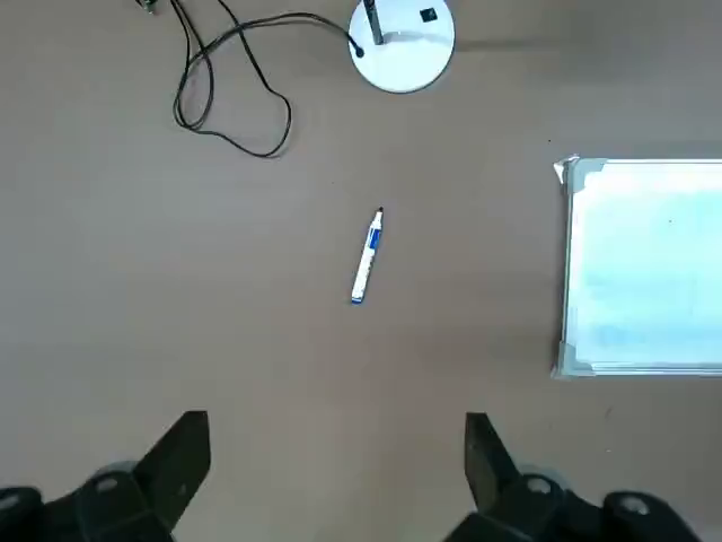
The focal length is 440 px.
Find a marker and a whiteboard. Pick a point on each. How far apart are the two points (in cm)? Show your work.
Marker: at (366, 256), depth ≈ 60.4 cm
Whiteboard: at (643, 265), depth ≈ 59.1 cm
Gap in the image plane ≈ 37.8 cm
Depth gap = 60.4 − 59.1 = 1.3 cm
Distance = √(gap in the image plane² + depth gap²) = √(37.8² + 1.3²) = 37.8 cm
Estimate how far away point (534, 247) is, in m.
0.602
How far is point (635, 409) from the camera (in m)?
0.619
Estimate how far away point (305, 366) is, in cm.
63.1
